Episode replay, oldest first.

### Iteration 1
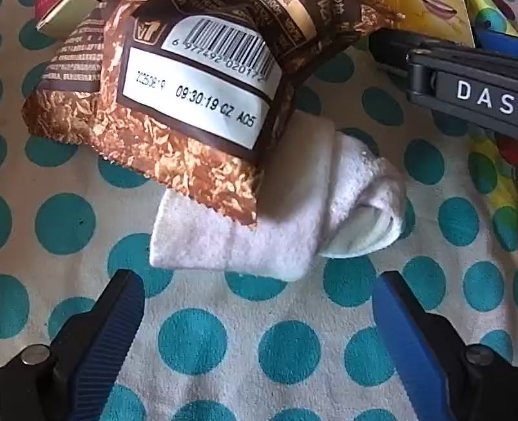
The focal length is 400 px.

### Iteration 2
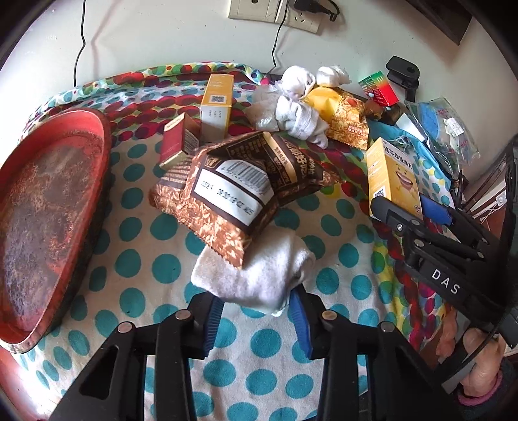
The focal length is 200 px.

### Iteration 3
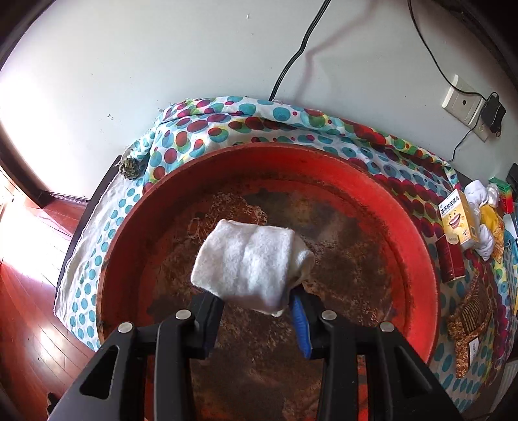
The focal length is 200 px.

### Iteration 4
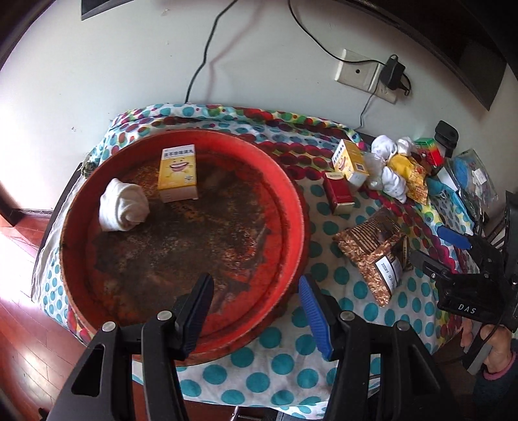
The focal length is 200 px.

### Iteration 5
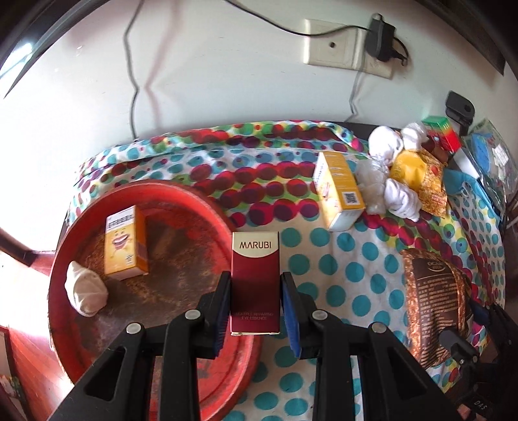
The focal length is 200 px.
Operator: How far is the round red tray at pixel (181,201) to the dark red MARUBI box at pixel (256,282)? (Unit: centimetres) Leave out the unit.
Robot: 17.7
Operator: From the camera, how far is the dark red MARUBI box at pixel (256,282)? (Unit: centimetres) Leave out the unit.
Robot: 11.0
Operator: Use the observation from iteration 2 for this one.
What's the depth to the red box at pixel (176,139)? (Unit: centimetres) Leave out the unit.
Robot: 16.3
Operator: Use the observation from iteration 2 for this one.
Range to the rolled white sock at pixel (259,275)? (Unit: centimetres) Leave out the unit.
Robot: 9.7
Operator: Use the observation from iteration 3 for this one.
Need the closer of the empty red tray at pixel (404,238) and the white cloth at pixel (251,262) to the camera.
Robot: white cloth
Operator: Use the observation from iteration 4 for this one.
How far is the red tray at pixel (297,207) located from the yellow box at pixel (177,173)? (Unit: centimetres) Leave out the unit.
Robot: 16.4
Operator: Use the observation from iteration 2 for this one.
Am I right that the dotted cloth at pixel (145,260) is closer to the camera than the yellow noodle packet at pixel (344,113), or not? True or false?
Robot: true
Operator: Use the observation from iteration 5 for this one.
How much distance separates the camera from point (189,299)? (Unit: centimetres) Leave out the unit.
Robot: 20.2
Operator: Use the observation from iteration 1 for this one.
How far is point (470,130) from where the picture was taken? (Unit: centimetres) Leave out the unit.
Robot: 19.7
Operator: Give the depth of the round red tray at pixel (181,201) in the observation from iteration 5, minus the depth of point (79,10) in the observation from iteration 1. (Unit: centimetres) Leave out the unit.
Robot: 9.8
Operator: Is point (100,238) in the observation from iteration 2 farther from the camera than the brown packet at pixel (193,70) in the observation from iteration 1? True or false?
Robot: true
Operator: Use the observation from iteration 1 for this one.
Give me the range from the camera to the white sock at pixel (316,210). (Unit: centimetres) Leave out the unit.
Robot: 11.1
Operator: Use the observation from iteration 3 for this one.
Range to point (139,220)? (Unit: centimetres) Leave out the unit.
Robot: 17.2
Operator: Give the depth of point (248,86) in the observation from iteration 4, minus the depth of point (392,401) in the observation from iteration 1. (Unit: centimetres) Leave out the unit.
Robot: 21.9
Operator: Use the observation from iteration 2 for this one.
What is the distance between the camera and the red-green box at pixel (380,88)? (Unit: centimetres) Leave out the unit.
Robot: 26.4
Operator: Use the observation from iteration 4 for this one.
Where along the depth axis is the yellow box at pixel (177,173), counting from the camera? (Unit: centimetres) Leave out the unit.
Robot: 24.8
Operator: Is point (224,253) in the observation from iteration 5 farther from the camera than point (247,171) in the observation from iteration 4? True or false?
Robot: false
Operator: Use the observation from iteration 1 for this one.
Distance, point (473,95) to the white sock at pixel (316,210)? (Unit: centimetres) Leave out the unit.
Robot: 6.5
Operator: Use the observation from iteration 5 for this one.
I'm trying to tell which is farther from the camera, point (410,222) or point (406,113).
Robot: point (406,113)
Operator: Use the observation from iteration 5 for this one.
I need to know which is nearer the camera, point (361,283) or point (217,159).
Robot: point (361,283)
